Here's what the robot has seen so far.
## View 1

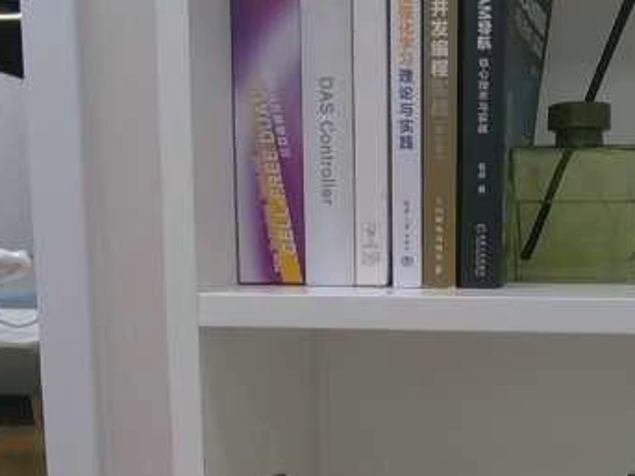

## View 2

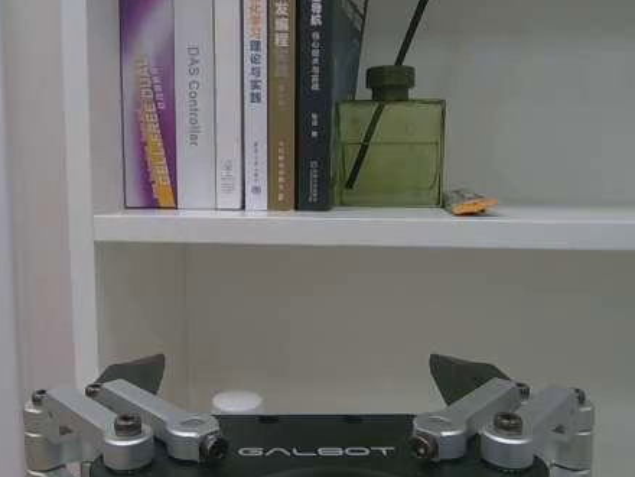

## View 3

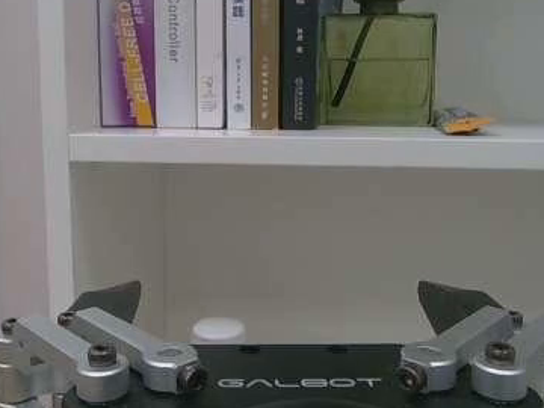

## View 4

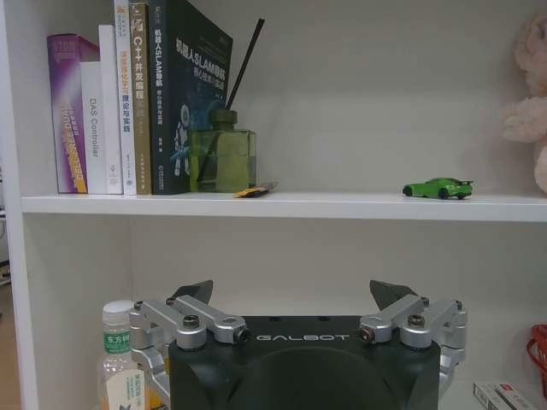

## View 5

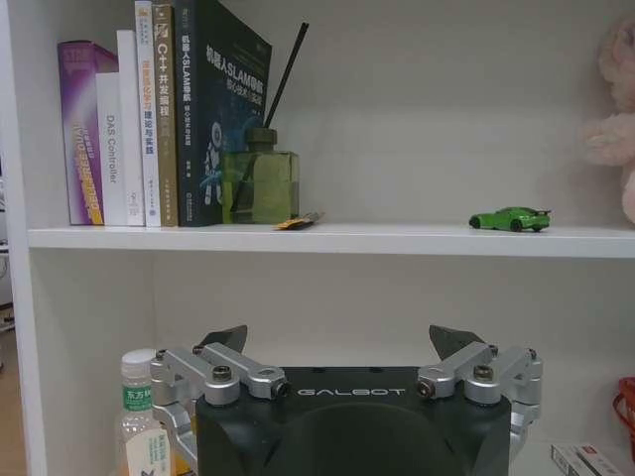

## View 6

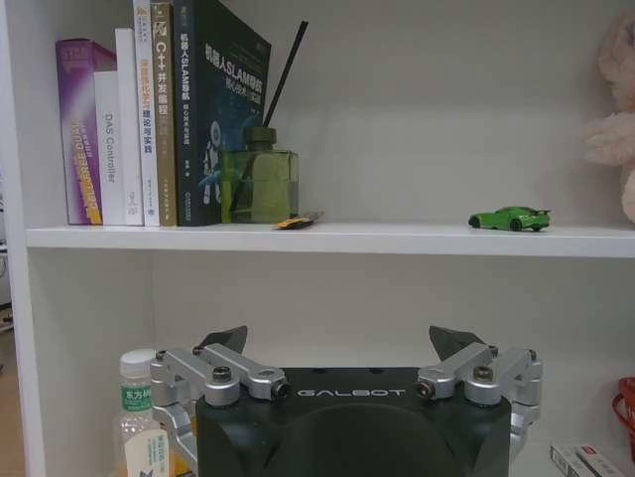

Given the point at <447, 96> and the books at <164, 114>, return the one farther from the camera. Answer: The point at <447, 96>
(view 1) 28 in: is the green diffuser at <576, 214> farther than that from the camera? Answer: No
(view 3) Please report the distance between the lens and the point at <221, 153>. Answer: Approx. 14.9 in
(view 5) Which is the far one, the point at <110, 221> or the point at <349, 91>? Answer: The point at <349, 91>
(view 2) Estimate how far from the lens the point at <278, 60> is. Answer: Approx. 16.2 in
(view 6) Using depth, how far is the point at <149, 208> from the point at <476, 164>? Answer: Approx. 17.5 in
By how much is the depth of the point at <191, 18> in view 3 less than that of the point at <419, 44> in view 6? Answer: 5.3 in
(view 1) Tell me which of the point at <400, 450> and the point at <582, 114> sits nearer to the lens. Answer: The point at <582, 114>
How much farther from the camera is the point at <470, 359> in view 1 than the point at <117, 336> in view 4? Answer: 7.2 in
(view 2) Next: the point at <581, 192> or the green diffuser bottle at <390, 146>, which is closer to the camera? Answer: The green diffuser bottle at <390, 146>
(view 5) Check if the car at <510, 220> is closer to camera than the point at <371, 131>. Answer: Yes
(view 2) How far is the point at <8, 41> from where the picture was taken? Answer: Approx. 23.5 in
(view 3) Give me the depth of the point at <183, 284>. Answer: Approx. 25.7 in
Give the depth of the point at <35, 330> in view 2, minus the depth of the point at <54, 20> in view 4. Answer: 8.1 in
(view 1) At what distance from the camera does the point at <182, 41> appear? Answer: Approx. 15.8 in
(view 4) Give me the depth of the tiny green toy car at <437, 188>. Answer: Approx. 15.4 in
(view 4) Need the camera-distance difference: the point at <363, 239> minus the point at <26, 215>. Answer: Approx. 7.8 in
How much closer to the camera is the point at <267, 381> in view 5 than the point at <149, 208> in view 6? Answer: 12.0 in
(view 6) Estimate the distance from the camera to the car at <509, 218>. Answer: Approx. 15.4 in
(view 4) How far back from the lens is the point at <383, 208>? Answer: Approx. 13.8 in
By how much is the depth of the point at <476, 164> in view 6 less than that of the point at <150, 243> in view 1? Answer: 4.0 in
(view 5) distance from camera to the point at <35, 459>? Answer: Approx. 16.5 in
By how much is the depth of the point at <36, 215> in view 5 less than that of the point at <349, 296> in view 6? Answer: 8.2 in
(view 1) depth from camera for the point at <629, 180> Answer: Approx. 17.5 in
